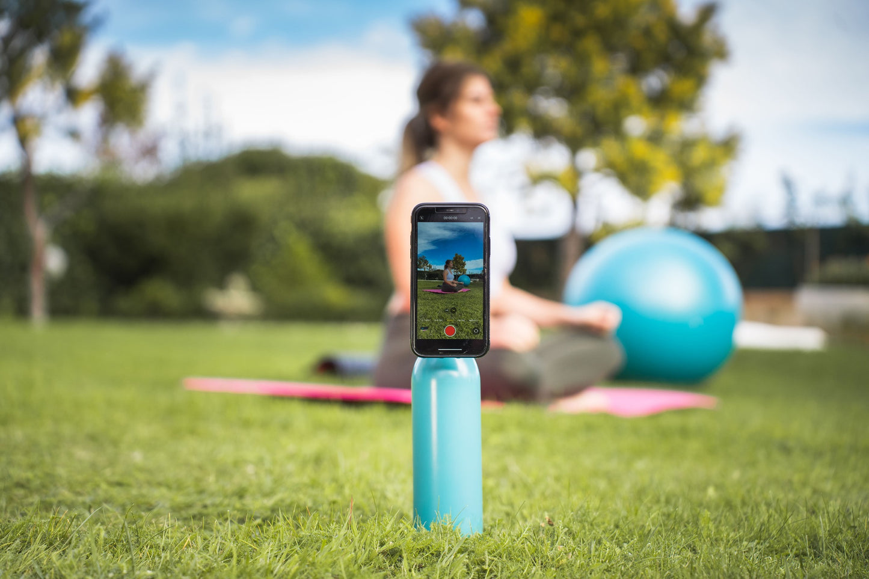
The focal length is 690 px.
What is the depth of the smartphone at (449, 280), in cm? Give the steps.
Opposite edges: (450, 203), (449, 357)
Actual size parallel to the image plane: about 31.0 cm
Apparent size = sqrt((450 - 449)^2 + (357 - 203)^2) = 154 px
Distance = focal length * actual size / apparent size = 690 * 31.0 / 154 = 138.9 cm
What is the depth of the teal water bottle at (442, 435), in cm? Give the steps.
Opposite edges: (459, 358), (463, 534)
Actual size parallel to the image plane: about 36.1 cm
Apparent size = sqrt((463 - 459)^2 + (534 - 358)^2) = 176 px
Distance = focal length * actual size / apparent size = 690 * 36.1 / 176 = 141.5 cm
